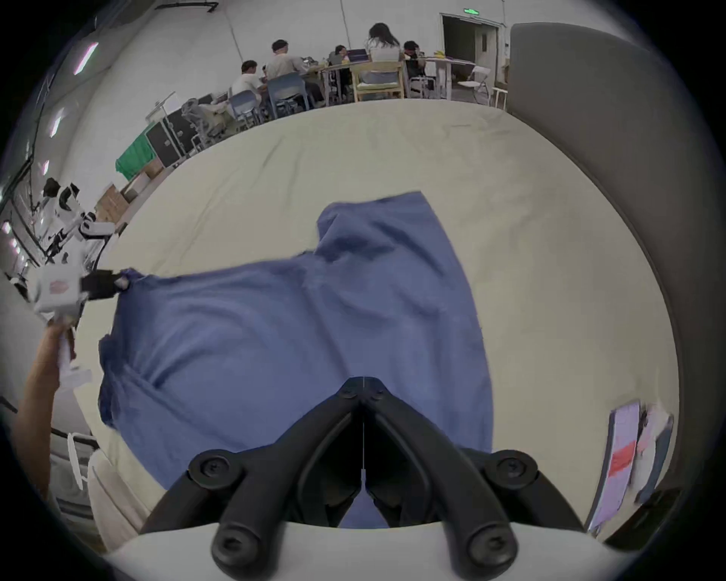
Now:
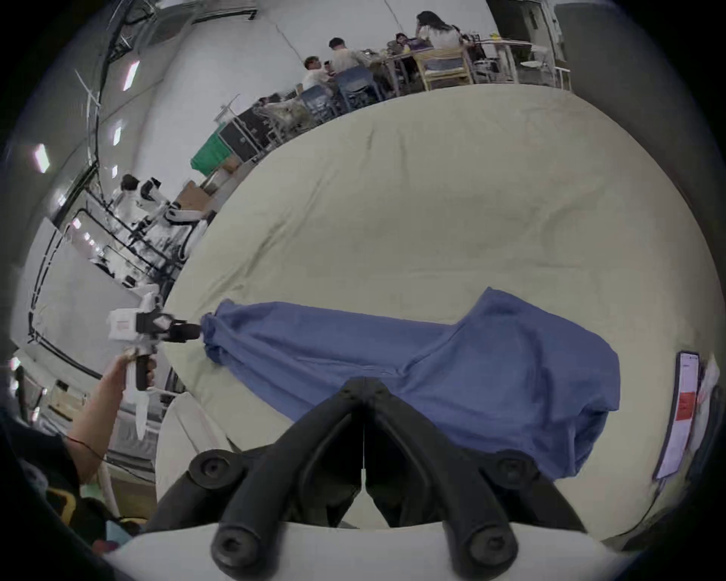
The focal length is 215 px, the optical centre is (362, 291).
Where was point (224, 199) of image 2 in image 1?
[139, 206]
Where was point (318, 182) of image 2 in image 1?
[203, 210]
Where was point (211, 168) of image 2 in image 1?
[134, 171]
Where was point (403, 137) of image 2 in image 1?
[300, 156]
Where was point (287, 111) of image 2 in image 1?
[216, 114]
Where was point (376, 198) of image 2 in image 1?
[248, 239]
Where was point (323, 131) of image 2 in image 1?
[232, 143]
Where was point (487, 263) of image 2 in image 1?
[359, 340]
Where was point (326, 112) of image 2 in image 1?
[253, 119]
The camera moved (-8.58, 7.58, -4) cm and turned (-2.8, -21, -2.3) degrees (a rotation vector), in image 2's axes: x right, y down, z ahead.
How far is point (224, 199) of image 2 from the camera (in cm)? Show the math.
Same point in image 1: (139, 206)
Lens distortion: too large to triangulate
Depth: about 381.9 cm
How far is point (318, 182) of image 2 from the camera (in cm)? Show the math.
Same point in image 1: (203, 210)
Lens distortion: too large to triangulate
Depth: about 56.2 cm
